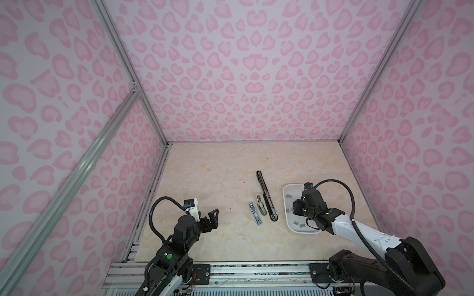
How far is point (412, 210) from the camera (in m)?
0.767
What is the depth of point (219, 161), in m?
1.134
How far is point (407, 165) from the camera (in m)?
0.793
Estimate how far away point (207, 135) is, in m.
1.235
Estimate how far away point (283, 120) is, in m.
1.141
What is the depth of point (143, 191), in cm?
103.7
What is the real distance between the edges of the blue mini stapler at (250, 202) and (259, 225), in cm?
11.7
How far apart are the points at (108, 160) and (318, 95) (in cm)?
107.0
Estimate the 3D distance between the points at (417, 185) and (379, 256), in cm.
50.9
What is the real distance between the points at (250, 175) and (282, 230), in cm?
33.9
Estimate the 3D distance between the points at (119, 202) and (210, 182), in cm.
43.3
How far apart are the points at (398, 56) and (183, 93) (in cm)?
102.7
